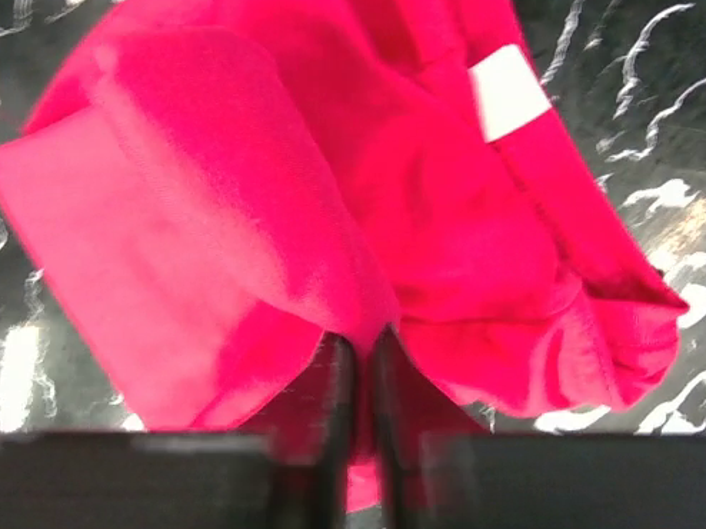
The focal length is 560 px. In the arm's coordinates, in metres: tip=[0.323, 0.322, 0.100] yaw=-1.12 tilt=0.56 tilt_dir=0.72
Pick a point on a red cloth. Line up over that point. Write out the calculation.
Red cloth: at (255, 167)
Going straight down, the gripper lands at: (390, 263)
Error right in the image ≈ -0.019 m
Error up in the image ≈ 0.047 m
Image right, in the arm's axes = (cos(yaw), sin(yaw)) = (cos(-1.12), sin(-1.12)) = (0.436, -0.900)
Image up, in the arm's axes = (-sin(yaw), cos(yaw)) = (0.900, 0.436)
Move = error right × image right + error up × image up = -0.019 × (0.436, -0.900) + 0.047 × (0.900, 0.436) = (0.034, 0.038) m
New position = tip + move = (0.323, 0.322) + (0.034, 0.038) = (0.357, 0.360) m
Distance to move = √(0.034² + 0.038²) = 0.051 m
Lined up to begin with (within 0.02 m)? 0.051 ≥ 0.02, so no
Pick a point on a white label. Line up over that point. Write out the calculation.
White label: at (512, 99)
Going straight down, the gripper lands at: (390, 263)
Error right in the image ≈ 0.040 m
Error up in the image ≈ 0.056 m
Image right, in the arm's axes = (cos(yaw), sin(yaw)) = (cos(-1.12), sin(-1.12)) = (0.436, -0.900)
Image up, in the arm's axes = (-sin(yaw), cos(yaw)) = (0.900, 0.436)
Move = error right × image right + error up × image up = 0.040 × (0.436, -0.900) + 0.056 × (0.900, 0.436) = (0.068, -0.012) m
New position = tip + move = (0.323, 0.322) + (0.068, -0.012) = (0.391, 0.310) m
Distance to move = √(0.068² + (-0.012)²) = 0.069 m
Lined up to begin with (within 0.02 m)? 0.069 ≥ 0.02, so no
